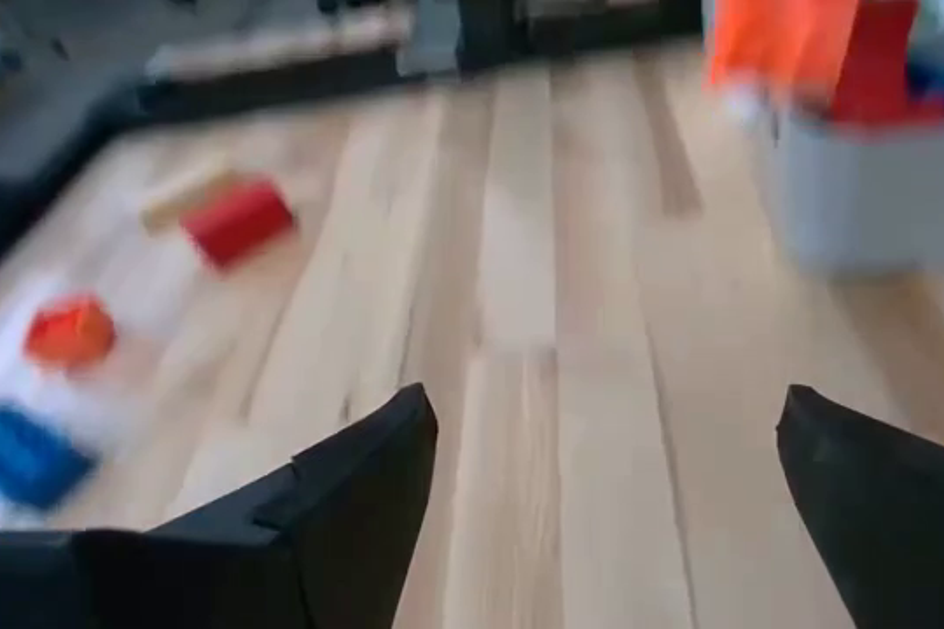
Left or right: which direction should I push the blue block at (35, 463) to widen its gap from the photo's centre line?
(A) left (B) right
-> (A)
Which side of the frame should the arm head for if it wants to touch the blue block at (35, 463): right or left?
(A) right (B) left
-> (B)
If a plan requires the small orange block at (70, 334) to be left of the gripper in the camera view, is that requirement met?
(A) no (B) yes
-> (B)
